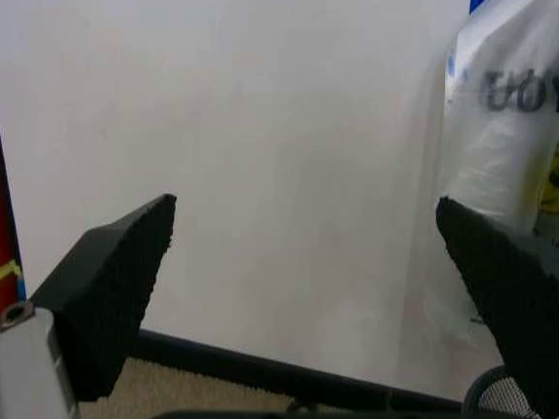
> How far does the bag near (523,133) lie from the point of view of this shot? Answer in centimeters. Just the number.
37.3
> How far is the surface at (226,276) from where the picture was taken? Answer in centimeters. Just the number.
52.7
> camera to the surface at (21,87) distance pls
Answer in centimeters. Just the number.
47.1
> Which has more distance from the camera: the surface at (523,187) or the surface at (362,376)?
surface at (362,376)
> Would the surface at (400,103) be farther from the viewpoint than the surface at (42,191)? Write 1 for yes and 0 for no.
0
